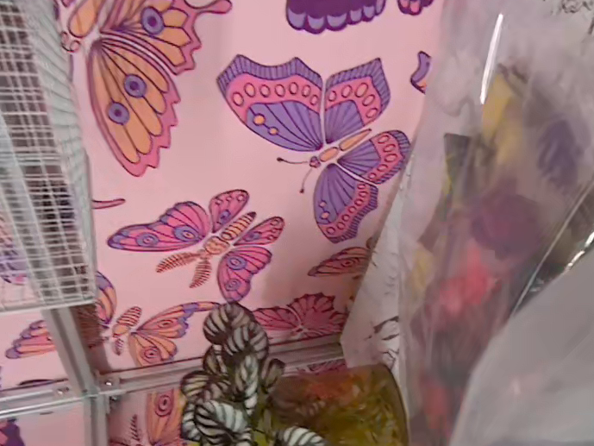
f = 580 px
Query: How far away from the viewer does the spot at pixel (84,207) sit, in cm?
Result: 64.1 centimeters.
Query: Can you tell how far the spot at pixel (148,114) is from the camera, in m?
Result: 0.621 meters.
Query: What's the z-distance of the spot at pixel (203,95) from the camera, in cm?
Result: 61.2 centimeters.
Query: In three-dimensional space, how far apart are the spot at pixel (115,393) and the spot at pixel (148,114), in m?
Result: 0.531 meters.
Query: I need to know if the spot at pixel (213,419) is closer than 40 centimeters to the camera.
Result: No.
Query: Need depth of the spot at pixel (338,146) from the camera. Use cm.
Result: 68.5 centimeters.
